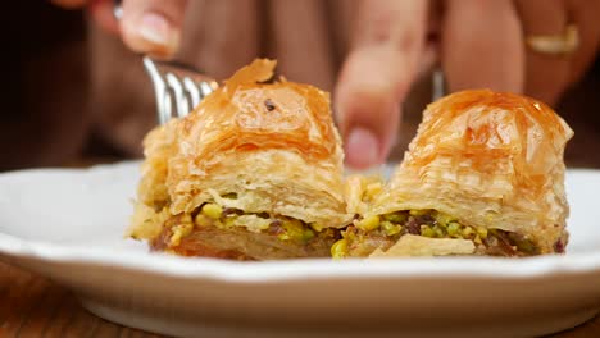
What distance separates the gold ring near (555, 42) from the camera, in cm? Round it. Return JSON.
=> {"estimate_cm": 53}
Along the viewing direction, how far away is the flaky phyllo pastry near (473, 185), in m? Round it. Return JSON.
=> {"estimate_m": 0.30}
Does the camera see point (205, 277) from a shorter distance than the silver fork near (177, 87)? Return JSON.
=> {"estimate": true}
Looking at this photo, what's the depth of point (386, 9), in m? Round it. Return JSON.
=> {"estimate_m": 0.42}
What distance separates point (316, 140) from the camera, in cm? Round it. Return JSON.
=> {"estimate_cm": 31}
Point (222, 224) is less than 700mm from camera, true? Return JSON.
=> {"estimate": true}
